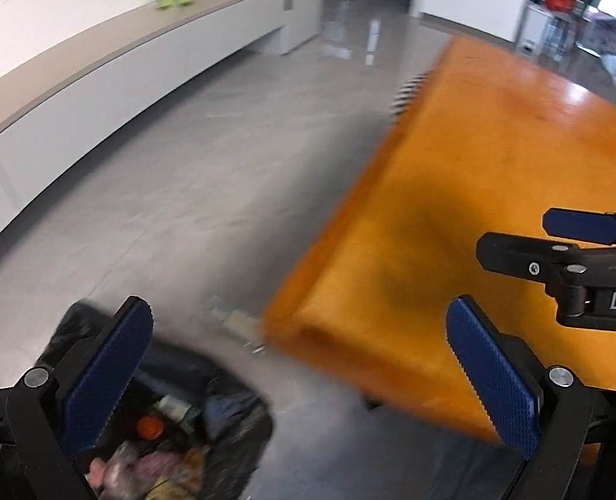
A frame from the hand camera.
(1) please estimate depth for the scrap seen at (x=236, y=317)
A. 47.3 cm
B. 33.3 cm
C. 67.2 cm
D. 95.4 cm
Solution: C
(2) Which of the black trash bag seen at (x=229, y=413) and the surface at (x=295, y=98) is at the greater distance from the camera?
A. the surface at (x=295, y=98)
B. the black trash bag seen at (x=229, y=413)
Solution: A
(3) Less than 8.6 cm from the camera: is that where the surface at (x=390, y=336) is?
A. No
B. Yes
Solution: A
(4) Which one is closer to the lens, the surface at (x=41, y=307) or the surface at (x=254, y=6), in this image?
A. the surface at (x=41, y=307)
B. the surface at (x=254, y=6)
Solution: A
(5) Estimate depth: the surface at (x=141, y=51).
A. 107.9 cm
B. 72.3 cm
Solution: B
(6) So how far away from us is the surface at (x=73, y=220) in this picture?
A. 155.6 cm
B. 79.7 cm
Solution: B
